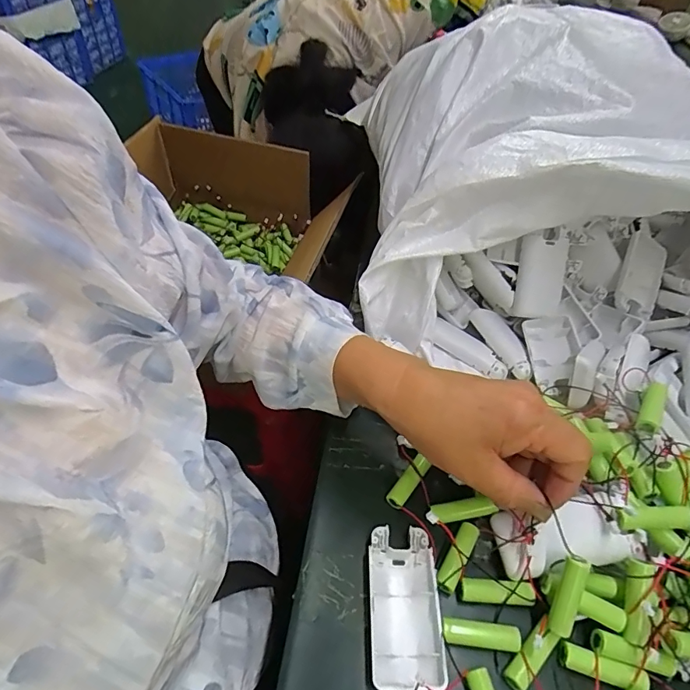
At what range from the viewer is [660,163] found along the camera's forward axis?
13.89 inches

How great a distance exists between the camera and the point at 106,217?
0.190 meters

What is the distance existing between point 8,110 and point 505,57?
0.466 m

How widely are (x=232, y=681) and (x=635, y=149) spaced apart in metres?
0.508

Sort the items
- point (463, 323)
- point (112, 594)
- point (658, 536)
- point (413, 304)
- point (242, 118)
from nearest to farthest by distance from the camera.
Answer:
1. point (112, 594)
2. point (658, 536)
3. point (413, 304)
4. point (463, 323)
5. point (242, 118)

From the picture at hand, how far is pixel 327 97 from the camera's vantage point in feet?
2.502

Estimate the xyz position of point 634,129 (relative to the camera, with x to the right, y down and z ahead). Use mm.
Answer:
(250, -186, 387)

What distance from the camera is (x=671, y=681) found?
28.2 centimetres

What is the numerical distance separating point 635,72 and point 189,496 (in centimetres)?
58.4

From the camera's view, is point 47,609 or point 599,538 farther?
point 599,538

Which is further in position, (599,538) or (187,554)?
(599,538)

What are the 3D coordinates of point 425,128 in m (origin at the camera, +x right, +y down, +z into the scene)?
(0.087, -0.233, 0.483)

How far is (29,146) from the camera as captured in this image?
168mm

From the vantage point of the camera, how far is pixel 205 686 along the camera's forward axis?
0.290m

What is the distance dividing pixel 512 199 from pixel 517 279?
0.096 meters

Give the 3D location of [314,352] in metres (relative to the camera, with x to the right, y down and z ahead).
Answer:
(-0.023, 0.005, 0.330)

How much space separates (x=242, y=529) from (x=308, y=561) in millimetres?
81

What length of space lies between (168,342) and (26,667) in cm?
14.2

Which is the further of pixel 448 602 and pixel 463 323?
pixel 463 323

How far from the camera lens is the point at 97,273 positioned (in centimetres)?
19.3

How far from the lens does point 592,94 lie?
0.415 meters

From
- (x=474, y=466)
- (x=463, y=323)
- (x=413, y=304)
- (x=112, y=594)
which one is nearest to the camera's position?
(x=112, y=594)

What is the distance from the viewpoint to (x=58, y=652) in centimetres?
18.3
